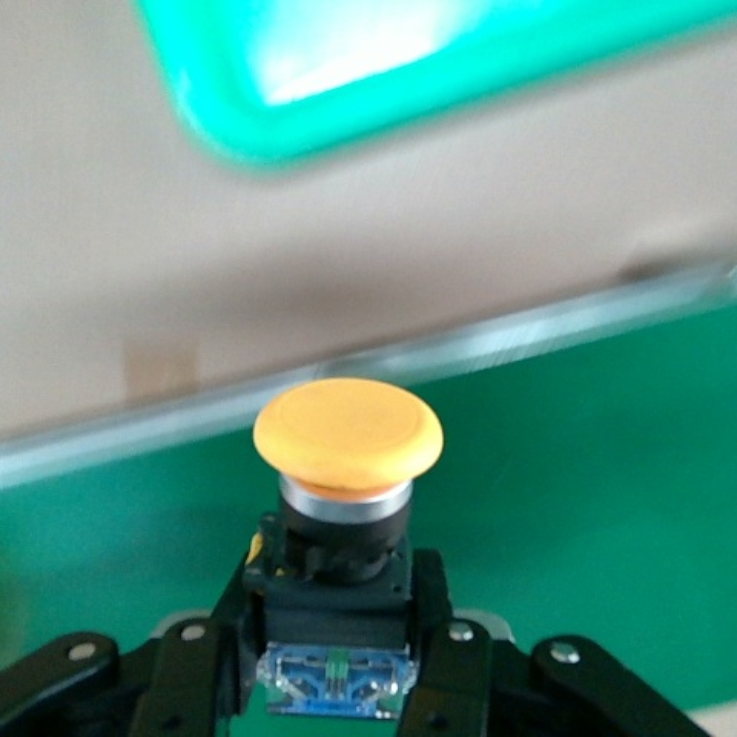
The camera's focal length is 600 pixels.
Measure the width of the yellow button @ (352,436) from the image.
About 39 mm.
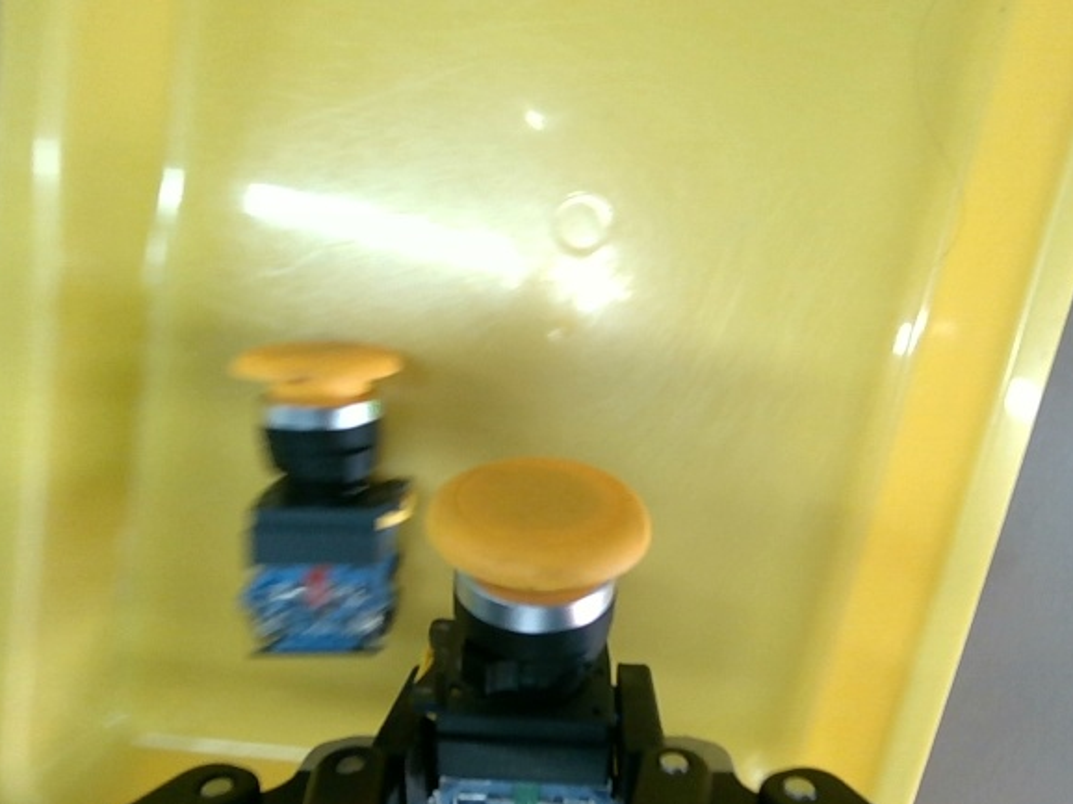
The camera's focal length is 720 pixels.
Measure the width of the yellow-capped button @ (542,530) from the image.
About 40 mm.
